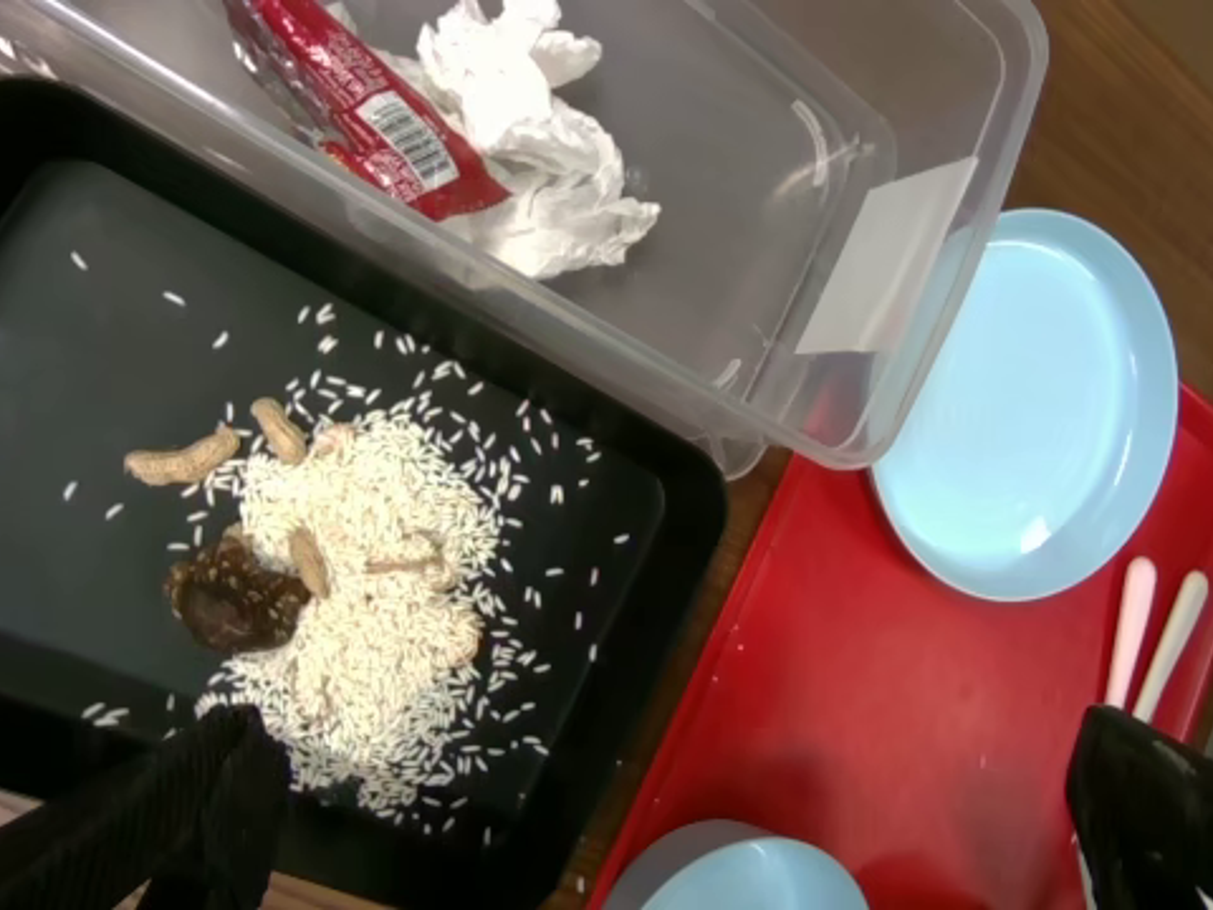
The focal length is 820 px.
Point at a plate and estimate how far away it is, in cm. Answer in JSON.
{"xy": [1022, 466], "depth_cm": 41.3}
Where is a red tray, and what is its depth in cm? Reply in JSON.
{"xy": [875, 721], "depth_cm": 38.7}
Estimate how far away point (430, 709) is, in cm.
30.7
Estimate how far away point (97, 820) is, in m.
0.067
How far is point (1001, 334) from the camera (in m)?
0.405
